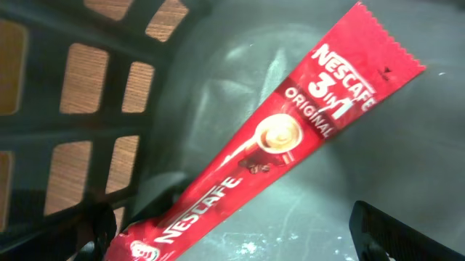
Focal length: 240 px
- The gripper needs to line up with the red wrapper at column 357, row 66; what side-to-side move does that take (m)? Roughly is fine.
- About 0.05 m to the right.
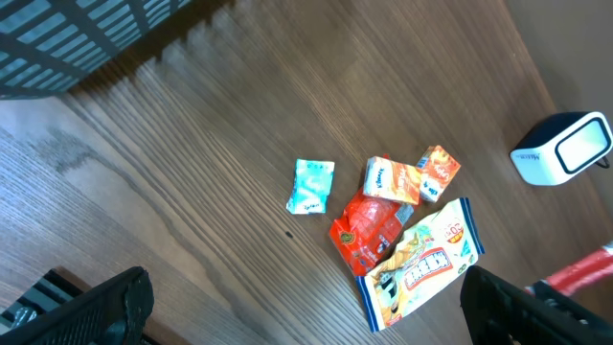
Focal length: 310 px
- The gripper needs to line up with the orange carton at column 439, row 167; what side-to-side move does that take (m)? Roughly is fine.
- About 0.20 m to the right.
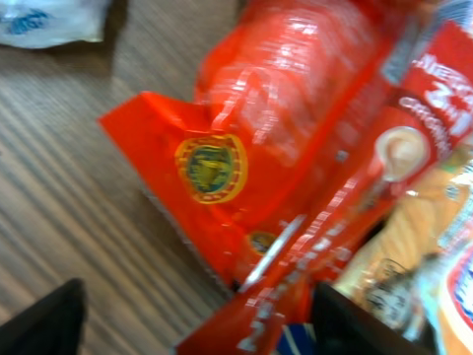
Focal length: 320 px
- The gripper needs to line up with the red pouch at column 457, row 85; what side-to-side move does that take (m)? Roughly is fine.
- About 0.08 m to the right.
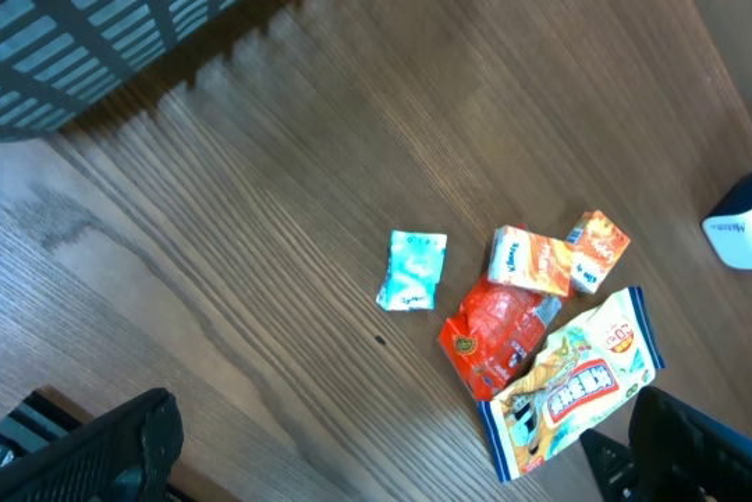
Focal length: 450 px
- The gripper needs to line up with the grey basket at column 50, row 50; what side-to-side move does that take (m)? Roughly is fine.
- About 0.16 m to the left.
